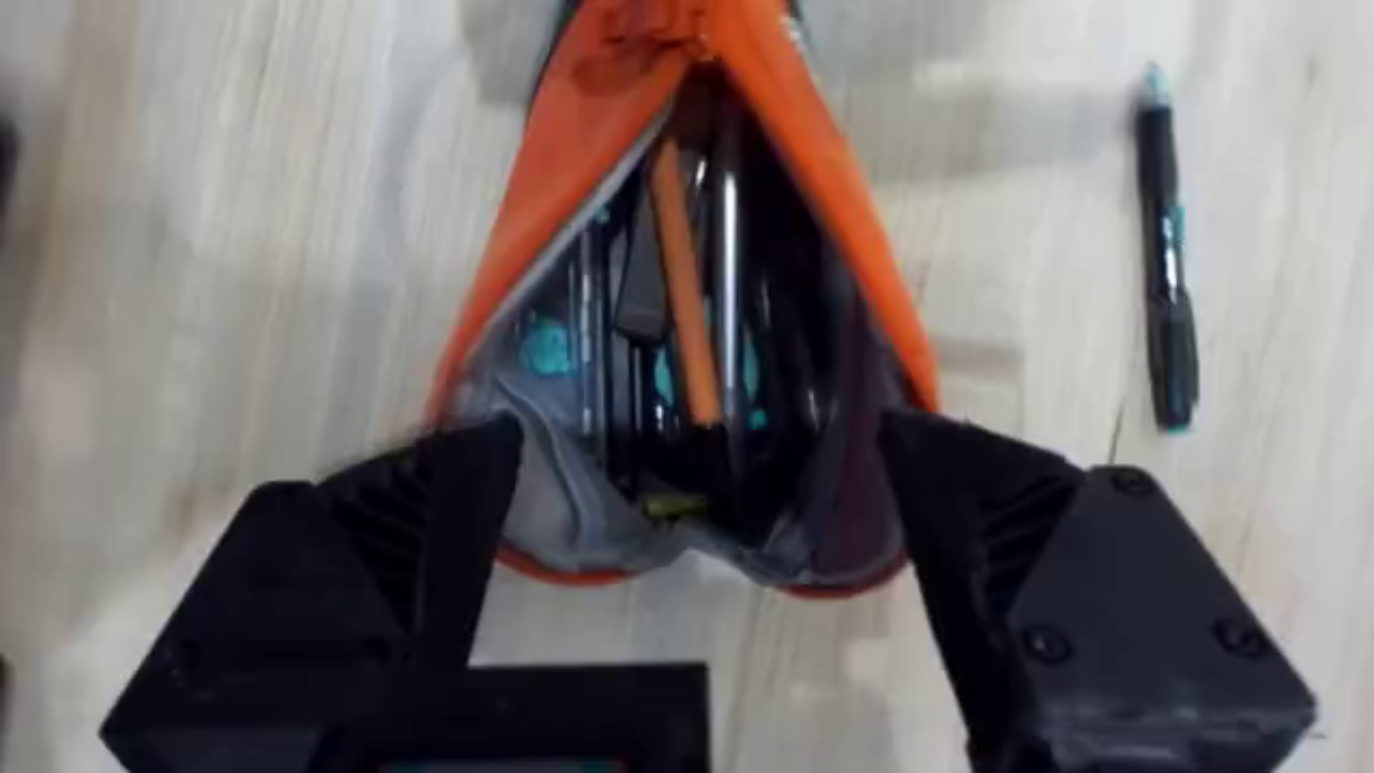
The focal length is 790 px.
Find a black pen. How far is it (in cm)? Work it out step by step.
Pixel: (1162, 207)
Endpoints: (1154, 67), (1177, 427)
Apparent size = sqrt((1177 - 1154)^2 + (427 - 67)^2) = 361 px
True size ≈ 14.3 cm
Distance = focal length * true size / apparent size = 790 * 14.3 / 361 = 31.3 cm
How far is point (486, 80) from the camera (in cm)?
27.9
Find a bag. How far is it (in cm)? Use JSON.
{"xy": [666, 67], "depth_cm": 21.7}
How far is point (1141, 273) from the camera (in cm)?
31.4
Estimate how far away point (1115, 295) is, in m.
0.313
